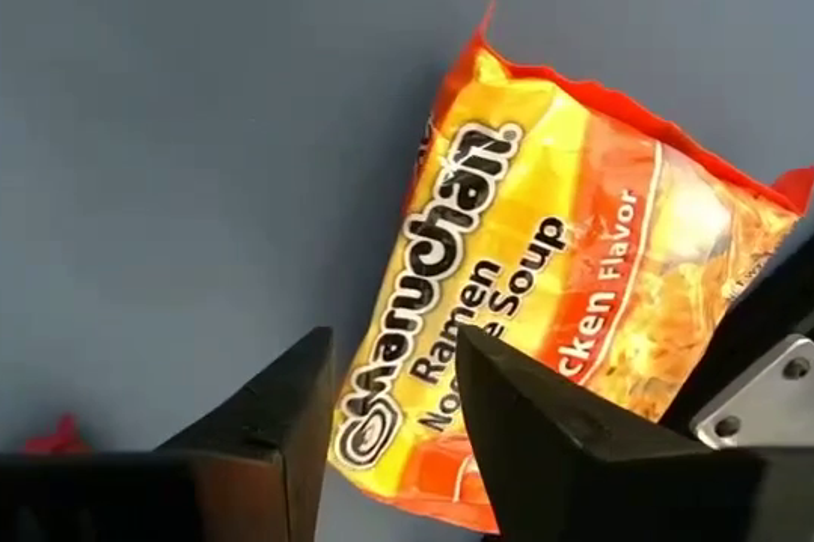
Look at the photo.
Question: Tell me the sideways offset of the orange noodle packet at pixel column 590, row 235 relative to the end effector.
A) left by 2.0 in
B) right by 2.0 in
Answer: B

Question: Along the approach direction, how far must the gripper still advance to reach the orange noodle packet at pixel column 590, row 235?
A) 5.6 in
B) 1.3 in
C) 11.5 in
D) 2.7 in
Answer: B

